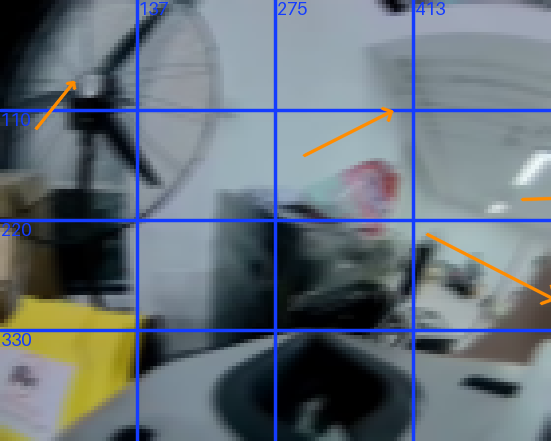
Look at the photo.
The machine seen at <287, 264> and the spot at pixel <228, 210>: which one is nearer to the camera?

machine seen at <287, 264>

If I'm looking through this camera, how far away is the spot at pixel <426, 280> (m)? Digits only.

3.145

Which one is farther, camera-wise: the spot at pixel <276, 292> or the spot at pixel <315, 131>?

spot at pixel <315, 131>

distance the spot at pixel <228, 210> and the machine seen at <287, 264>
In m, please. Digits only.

0.323

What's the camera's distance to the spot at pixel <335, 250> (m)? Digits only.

0.239

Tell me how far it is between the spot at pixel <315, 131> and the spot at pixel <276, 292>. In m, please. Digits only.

1.136

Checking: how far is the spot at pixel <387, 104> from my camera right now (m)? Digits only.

1.431

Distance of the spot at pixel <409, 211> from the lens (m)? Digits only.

3.048

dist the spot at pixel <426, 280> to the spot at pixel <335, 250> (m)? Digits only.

4.985

